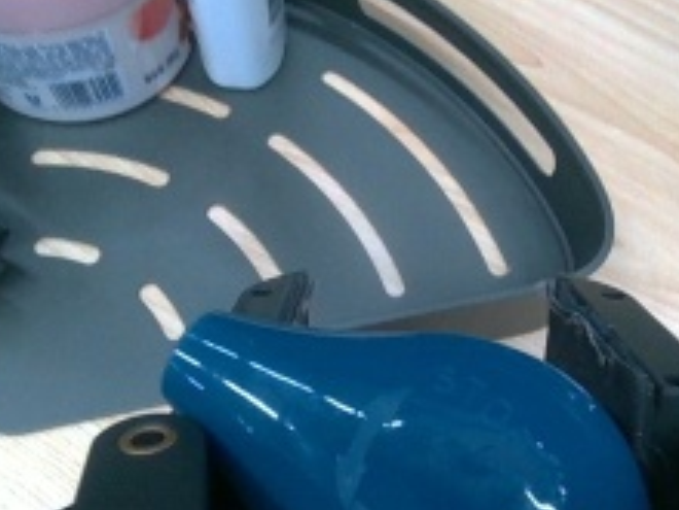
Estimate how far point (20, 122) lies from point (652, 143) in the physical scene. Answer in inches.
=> about 10.4 inches
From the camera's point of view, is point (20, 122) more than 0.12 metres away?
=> yes
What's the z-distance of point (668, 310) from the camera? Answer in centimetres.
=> about 24.9 centimetres
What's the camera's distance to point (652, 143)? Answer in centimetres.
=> about 28.4 centimetres
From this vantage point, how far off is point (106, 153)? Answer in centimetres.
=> about 27.6 centimetres
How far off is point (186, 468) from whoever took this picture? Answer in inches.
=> about 2.7 inches
